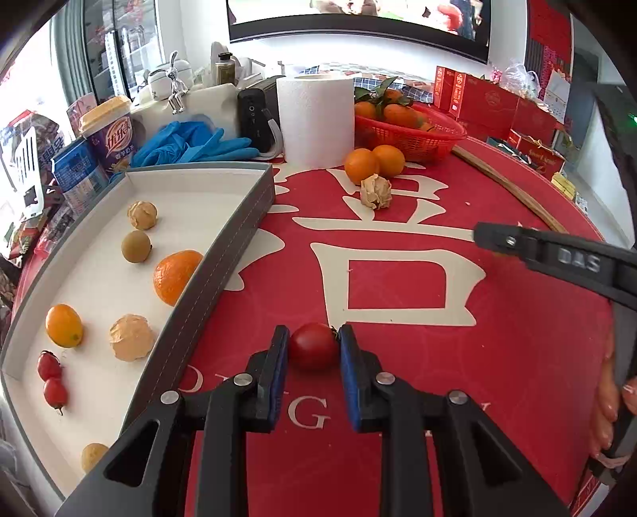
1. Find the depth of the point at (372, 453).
~90mm
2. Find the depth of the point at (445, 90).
~985mm
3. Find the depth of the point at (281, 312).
~141mm
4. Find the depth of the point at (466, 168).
~259mm
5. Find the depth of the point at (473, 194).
~219mm
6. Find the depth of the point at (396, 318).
~135mm
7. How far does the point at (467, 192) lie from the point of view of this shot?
~221mm
